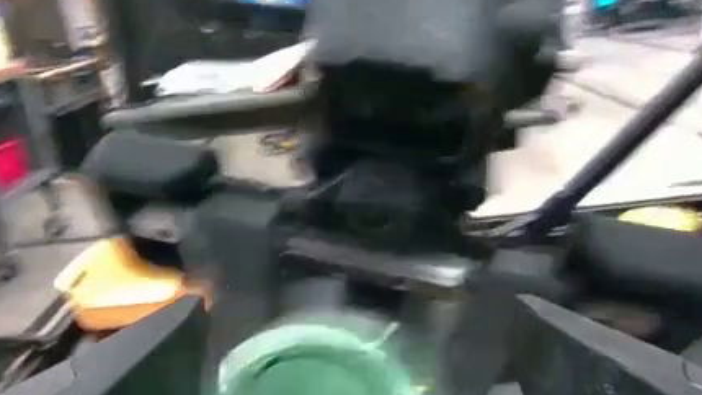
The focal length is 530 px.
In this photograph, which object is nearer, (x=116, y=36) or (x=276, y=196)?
(x=276, y=196)

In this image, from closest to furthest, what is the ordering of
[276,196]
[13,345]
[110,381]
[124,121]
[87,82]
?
[110,381] < [276,196] < [13,345] < [124,121] < [87,82]

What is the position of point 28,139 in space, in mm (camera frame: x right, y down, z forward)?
(-1845, -334, 2896)

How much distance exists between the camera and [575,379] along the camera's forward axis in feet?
0.28

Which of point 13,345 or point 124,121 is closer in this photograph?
point 13,345

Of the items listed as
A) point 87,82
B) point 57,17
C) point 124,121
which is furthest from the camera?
point 57,17

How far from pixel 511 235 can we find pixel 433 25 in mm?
505

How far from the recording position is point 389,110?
15.0cm

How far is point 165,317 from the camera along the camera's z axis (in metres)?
0.09

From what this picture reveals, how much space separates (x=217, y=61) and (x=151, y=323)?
1.10m

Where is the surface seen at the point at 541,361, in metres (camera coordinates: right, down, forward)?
(0.033, 0.029, 0.094)

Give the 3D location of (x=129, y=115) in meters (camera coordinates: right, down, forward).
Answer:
(-0.397, -0.148, 0.925)

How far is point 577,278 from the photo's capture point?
0.14 m

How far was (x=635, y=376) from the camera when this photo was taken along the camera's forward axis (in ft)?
0.24

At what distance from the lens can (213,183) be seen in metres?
0.16

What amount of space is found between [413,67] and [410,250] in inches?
2.04

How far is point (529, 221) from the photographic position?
60.2 centimetres

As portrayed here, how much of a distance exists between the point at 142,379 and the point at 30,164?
11.061 feet

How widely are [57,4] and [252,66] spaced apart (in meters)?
4.37

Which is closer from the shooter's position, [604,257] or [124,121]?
[604,257]

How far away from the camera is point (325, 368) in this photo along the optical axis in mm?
93

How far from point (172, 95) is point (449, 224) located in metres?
0.94

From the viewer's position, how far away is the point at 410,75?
0.447ft
